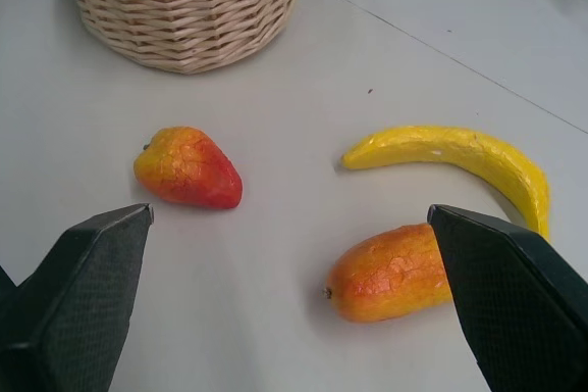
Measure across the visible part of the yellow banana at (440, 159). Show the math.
Real size: about 12.1 cm
Edge pixels: (372, 135), (549, 198)
Apparent size = sqrt((549 - 372)^2 + (198 - 135)^2) = 188 px
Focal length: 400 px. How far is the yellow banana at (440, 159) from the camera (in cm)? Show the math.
Depth = focal length * real size / apparent size = 400 * 12.1 / 188 = 25.7 cm
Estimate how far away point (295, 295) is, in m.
0.246
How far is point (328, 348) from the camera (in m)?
0.231
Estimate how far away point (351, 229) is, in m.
0.270
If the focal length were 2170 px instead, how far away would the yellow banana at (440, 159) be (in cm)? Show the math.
Depth = focal length * real size / apparent size = 2170 * 12.1 / 188 = 139.7 cm
